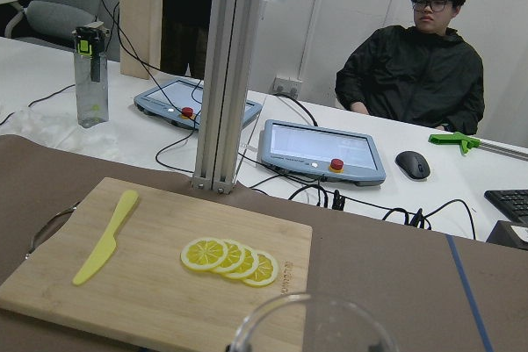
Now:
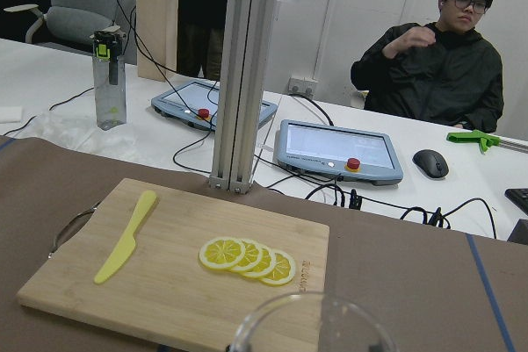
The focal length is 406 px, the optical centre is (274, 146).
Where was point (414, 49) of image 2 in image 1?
[397, 51]
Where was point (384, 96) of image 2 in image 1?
[368, 97]
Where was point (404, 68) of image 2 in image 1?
[388, 69]
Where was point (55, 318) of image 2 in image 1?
[32, 320]
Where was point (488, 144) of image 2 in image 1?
[468, 146]
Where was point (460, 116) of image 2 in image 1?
[442, 118]
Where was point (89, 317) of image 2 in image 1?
[66, 319]
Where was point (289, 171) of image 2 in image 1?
[273, 171]
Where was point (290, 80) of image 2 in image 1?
[275, 80]
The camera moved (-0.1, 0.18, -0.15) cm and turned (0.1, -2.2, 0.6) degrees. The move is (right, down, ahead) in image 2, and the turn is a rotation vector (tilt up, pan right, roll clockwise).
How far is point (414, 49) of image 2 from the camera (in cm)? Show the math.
Match in image 1: (397, 51)
Lens distortion: small
With the camera's turn undone = (397, 51) rotated by (-0.1, 2.2, -0.6) degrees = (413, 49)
Disparity in x = 413 − 414 = -1 px, too small to triangulate
Depth by eye ≈ 166.7 cm
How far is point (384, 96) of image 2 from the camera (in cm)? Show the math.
Match in image 1: (368, 97)
Lens distortion: small
With the camera's turn undone = (368, 97) rotated by (-0.1, 2.2, -0.6) degrees = (384, 96)
Disparity in x = 384 − 384 = 0 px, too small to triangulate
Depth by eye ≈ 168.9 cm
